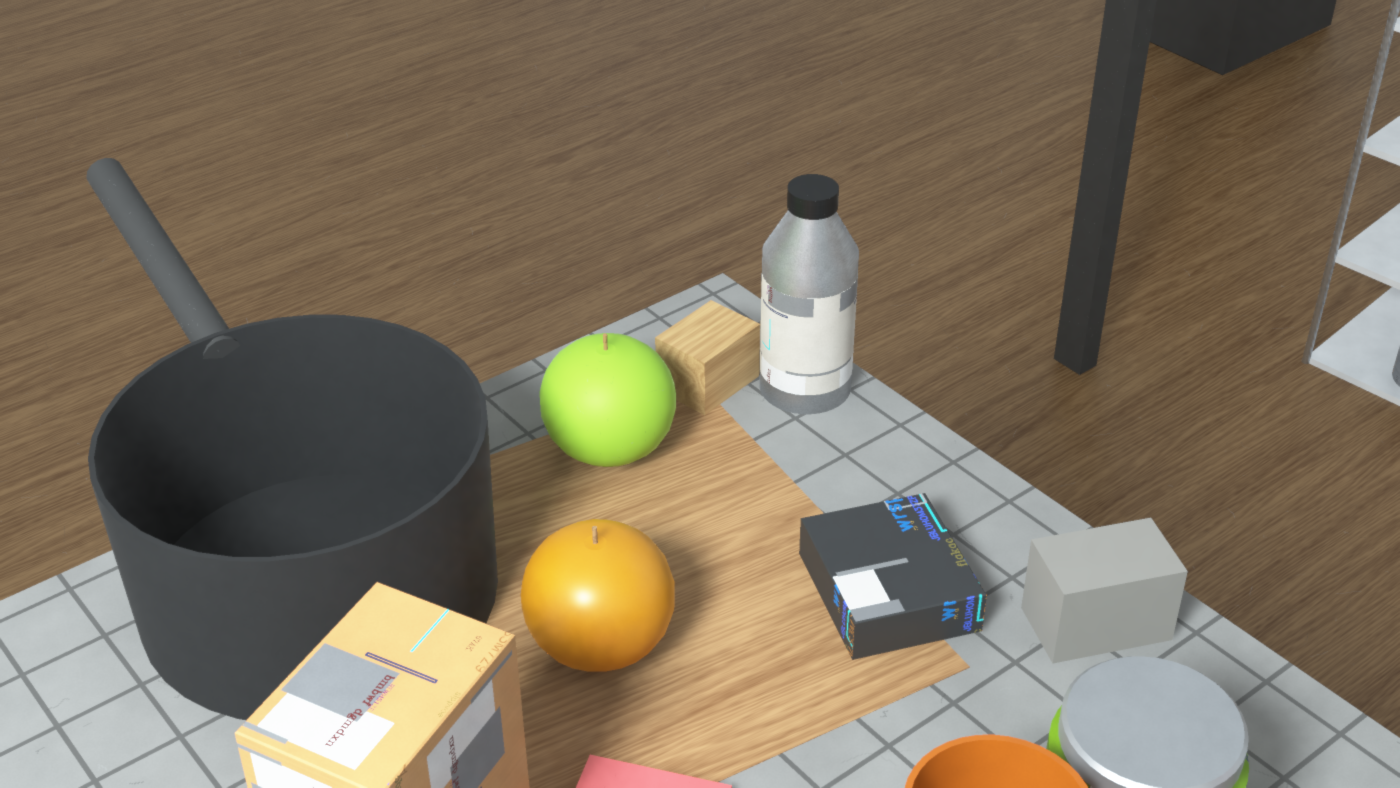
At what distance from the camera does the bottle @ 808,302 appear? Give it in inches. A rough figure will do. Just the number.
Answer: 42
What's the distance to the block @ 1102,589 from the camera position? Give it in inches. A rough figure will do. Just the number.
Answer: 36
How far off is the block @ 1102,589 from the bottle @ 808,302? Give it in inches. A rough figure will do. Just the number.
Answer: 10
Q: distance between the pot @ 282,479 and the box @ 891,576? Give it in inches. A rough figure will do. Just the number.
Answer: 14
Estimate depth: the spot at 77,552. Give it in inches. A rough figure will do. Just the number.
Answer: 84
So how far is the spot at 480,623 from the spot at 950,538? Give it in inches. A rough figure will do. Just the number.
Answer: 13
